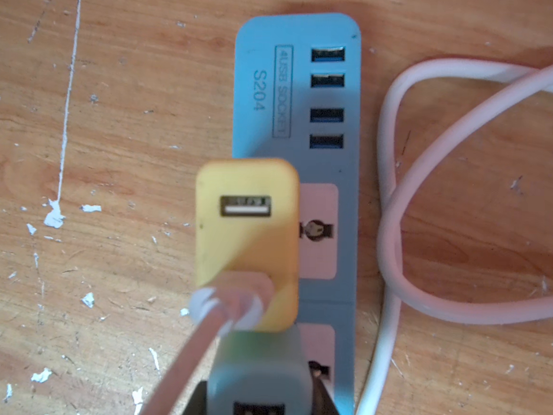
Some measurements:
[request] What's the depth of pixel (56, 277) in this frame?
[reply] 160 mm.
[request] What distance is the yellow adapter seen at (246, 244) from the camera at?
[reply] 86 mm.
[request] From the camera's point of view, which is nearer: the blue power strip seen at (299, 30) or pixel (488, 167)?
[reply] The blue power strip seen at (299, 30).
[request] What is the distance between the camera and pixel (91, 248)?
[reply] 160 mm.
